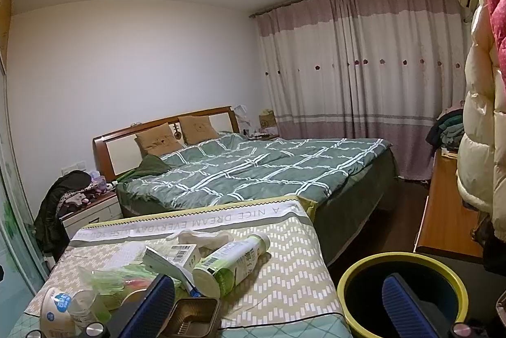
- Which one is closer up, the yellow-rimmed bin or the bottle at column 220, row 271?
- the bottle
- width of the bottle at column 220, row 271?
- ~2.3 inches
